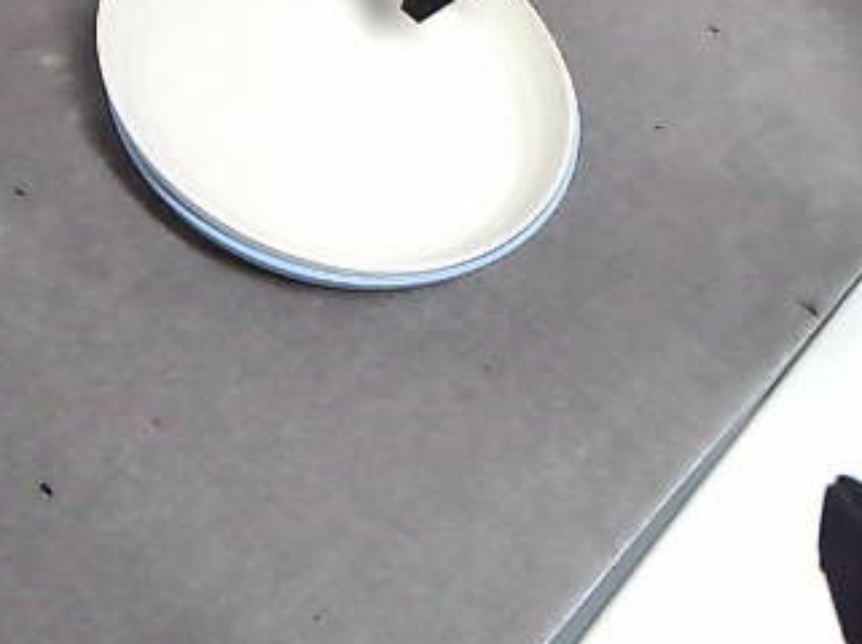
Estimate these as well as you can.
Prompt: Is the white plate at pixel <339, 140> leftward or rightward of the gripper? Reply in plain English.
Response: My answer: left.

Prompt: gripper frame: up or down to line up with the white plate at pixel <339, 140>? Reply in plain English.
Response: Go down.

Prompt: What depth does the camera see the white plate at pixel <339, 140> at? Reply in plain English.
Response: Roughly 505 mm from the viewpoint.

